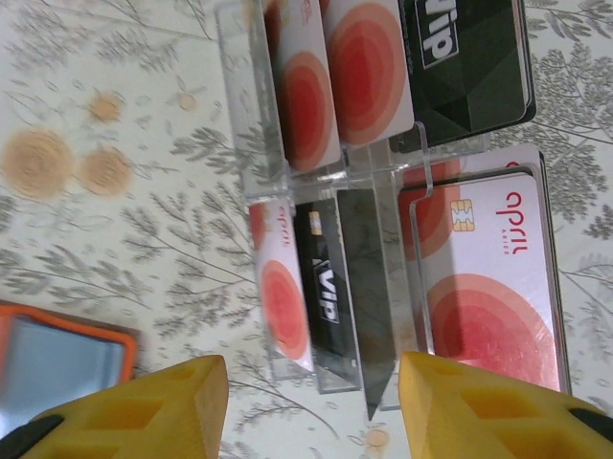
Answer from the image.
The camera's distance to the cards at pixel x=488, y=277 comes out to 126 millimeters.
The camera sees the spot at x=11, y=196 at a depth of 222 millimeters.
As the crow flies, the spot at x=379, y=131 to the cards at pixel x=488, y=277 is 66 millimeters.
